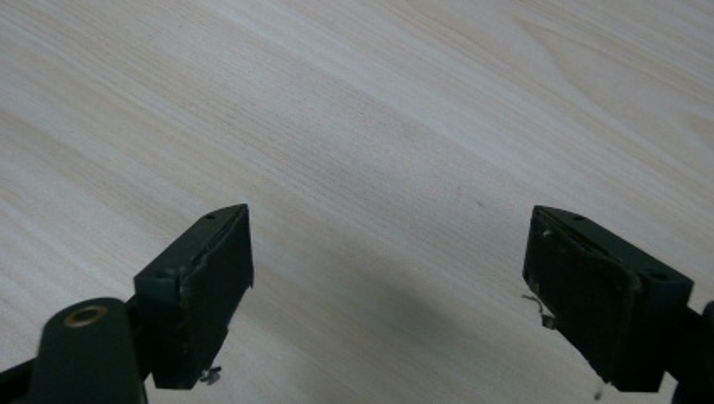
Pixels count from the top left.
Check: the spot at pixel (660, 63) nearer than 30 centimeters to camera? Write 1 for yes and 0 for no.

1

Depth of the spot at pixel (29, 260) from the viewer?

about 13 centimeters

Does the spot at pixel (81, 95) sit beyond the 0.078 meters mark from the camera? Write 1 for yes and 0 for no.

1

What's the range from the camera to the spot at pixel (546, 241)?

about 8 centimeters

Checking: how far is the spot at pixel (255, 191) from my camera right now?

about 14 centimeters

